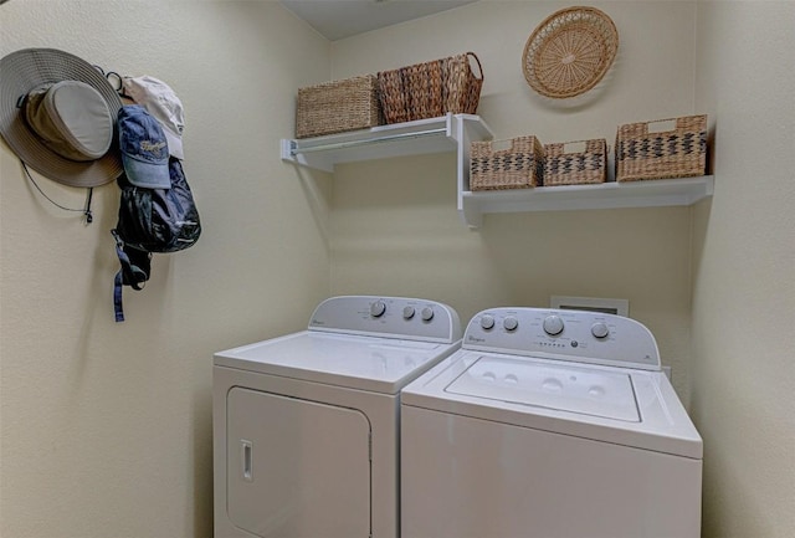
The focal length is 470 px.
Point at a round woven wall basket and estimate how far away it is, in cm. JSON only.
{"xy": [570, 52], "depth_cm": 177.0}
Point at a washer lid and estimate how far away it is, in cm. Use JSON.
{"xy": [549, 387], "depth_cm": 131.0}
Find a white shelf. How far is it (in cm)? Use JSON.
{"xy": [486, 200], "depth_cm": 184.9}
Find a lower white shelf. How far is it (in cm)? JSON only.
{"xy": [585, 198], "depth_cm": 176.8}
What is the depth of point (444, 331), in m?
1.743
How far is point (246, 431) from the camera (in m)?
1.496
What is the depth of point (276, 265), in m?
1.973
